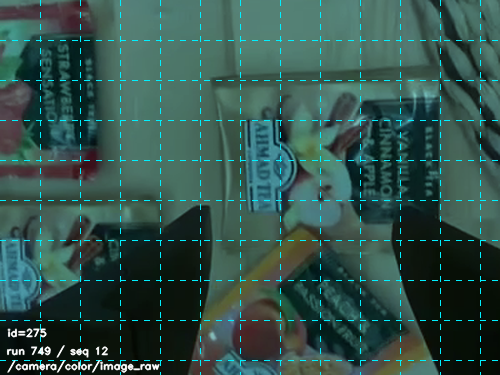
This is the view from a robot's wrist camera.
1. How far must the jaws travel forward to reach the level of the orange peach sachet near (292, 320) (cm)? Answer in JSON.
{"estimate_cm": 3.3}
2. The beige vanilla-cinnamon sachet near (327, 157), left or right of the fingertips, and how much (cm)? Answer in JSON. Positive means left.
{"left_cm": -1.3}
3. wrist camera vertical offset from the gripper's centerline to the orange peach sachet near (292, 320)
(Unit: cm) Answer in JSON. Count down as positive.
{"down_cm": 6.2}
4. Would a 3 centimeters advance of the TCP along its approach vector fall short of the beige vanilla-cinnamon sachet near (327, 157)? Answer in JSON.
{"estimate": true}
